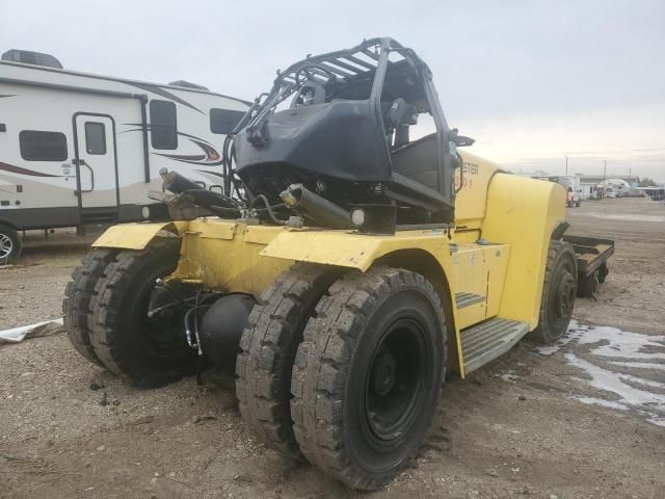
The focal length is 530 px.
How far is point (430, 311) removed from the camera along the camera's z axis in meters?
3.26

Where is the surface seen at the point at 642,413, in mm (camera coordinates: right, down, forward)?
(2369, 1250, 4035)

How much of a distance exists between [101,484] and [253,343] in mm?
1164

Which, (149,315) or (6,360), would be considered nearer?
(149,315)

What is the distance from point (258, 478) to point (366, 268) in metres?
1.37

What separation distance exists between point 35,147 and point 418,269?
960 centimetres

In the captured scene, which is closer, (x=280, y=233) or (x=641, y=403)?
(x=280, y=233)

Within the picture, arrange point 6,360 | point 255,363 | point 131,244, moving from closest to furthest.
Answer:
point 255,363 → point 131,244 → point 6,360

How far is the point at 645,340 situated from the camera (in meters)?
5.94

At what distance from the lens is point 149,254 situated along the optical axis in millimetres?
4168

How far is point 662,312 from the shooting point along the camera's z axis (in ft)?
23.9

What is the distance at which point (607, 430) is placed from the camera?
3.71 m

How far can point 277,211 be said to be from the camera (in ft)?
13.8

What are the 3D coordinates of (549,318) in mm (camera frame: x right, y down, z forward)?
(2326, 742, 5672)

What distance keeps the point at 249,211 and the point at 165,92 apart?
9.06 metres

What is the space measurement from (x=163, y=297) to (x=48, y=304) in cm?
394

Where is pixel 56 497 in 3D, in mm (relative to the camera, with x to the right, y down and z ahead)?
(-1452, 1304, 2781)

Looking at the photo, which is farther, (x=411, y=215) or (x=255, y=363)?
(x=411, y=215)

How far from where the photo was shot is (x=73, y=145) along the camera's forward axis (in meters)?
10.8

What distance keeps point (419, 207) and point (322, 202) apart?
1221 mm

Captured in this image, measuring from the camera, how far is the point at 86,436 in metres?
3.46

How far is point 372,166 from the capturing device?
359 cm

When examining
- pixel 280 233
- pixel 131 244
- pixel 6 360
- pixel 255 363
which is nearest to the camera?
pixel 255 363
